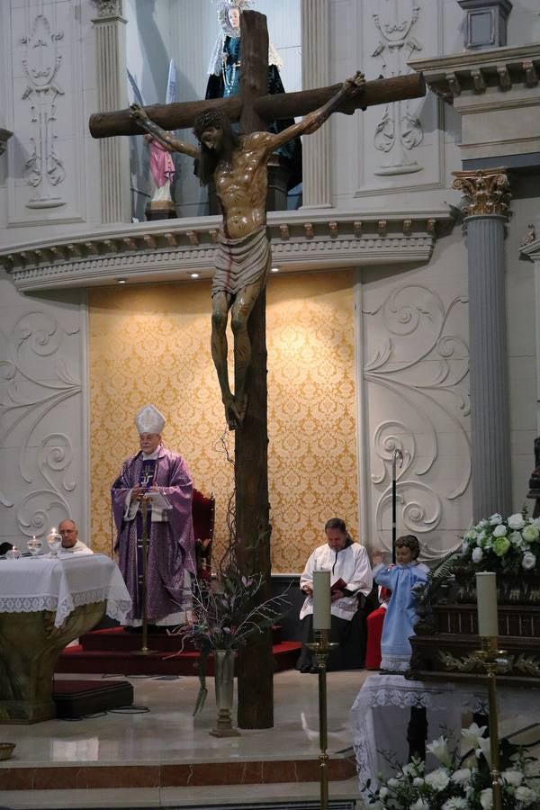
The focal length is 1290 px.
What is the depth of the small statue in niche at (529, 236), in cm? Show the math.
Edges: (532, 223), (524, 247)
Actual size ≈ 21.3 cm
Apparent size = √((532 − 524)² + (247 − 223)²) = 25 px
Distance = focal length × actual size / apparent size = 1290 × 21.3 / 25 = 1099.1 cm
